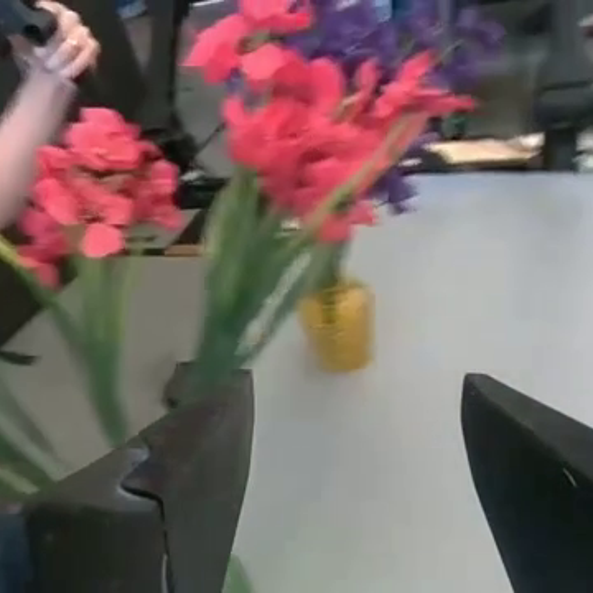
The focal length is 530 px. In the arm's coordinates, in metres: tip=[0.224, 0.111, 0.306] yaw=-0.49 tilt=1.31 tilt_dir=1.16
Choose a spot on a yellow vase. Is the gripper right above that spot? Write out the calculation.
Yellow vase: at (336, 312)
Going straight down, the gripper lands: below the picture
Error right in the picture ≈ -0.051 m
Error up in the picture ≈ 0.332 m
Picture right, in the arm's axes = (cos(yaw), sin(yaw)) = (cos(-0.49), sin(-0.49)) = (0.882, -0.471)
Picture up, in the arm's axes = (-sin(yaw), cos(yaw)) = (0.471, 0.882)
Move = error right × picture right + error up × picture up = -0.051 × (0.882, -0.471) + 0.332 × (0.471, 0.882) = (0.111, 0.317) m
Goal = tip + move = (0.224, 0.111) + (0.111, 0.317) = (0.335, 0.428) m
Distance to move = √(0.111² + 0.317²) = 0.336 m
Lined up (within 0.02 m)? 0.336 ≥ 0.02, so no
